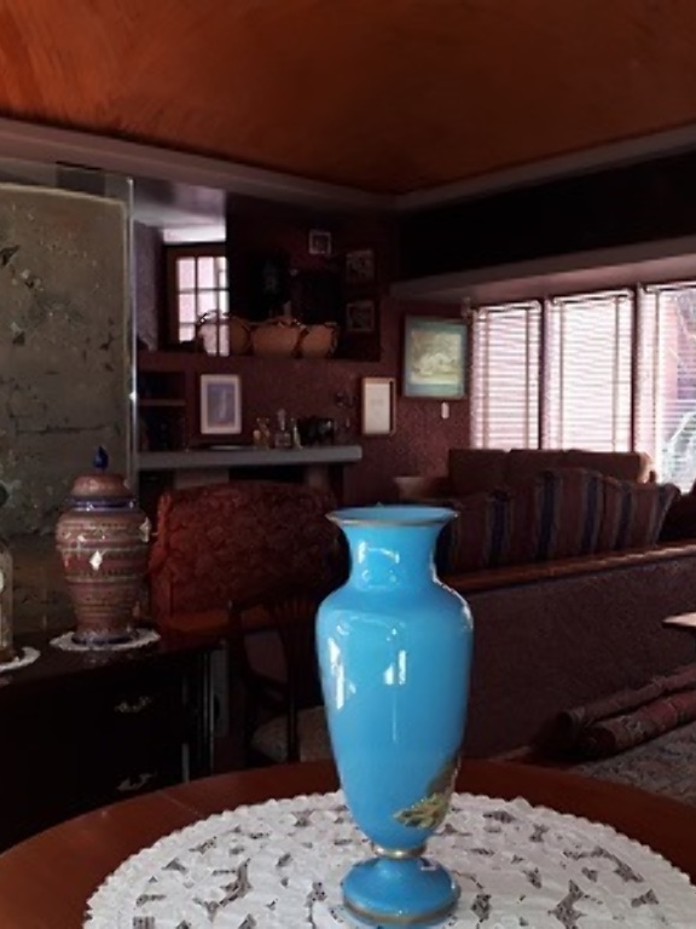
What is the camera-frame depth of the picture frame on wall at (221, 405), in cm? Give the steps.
Edge pixels: (220, 374), (220, 436)
Actual span across the line of sight ≈ 38.4 cm
Span in the image = 436 − 374 = 62 px
Focal length ≈ 970 px
Depth = focal length × actual span / span in the image = 970 × 38.4 / 62 = 600.8 cm
